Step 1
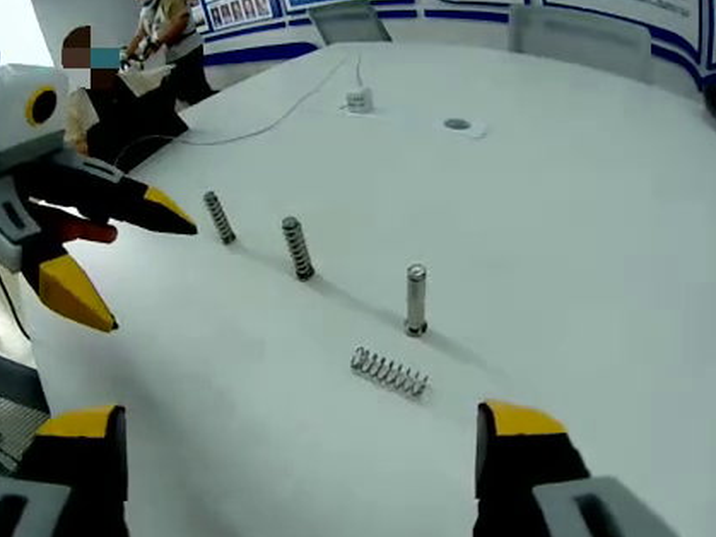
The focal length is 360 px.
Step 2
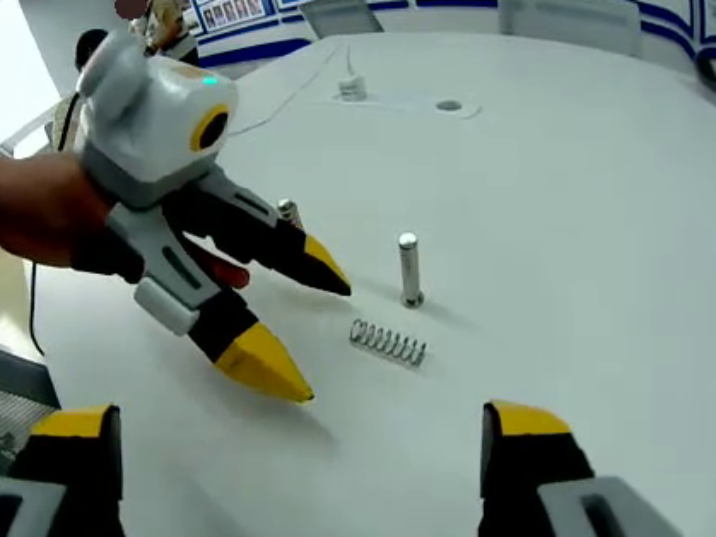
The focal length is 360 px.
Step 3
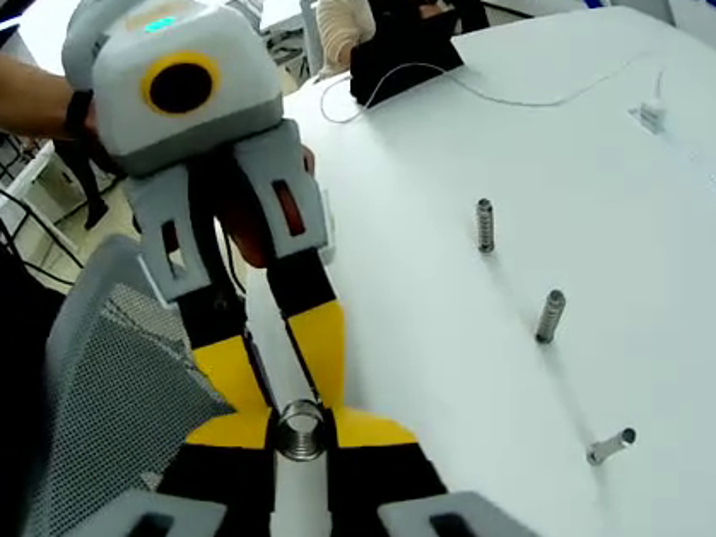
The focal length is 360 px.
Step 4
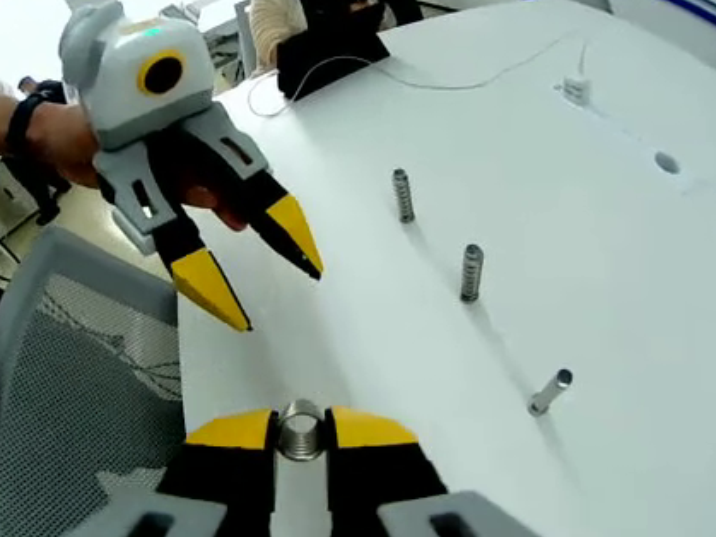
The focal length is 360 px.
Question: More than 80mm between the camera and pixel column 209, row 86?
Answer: Yes.

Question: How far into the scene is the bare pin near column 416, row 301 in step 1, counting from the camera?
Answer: 227mm.

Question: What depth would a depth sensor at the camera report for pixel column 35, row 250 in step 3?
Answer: 2564mm.

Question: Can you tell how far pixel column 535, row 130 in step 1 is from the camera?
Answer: 450mm.

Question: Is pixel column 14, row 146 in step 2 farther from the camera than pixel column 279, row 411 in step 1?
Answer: Yes.

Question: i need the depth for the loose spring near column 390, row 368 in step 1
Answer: 229mm.

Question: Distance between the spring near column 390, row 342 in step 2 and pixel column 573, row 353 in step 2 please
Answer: 126mm.

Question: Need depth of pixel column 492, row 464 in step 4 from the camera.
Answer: 205mm.

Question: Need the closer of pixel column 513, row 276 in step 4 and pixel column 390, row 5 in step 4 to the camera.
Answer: Pixel column 513, row 276 in step 4.

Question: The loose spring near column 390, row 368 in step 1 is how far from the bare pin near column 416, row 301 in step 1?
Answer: 46mm.

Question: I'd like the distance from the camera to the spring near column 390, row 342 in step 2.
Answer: 233mm.

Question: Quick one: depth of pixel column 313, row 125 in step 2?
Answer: 515mm.

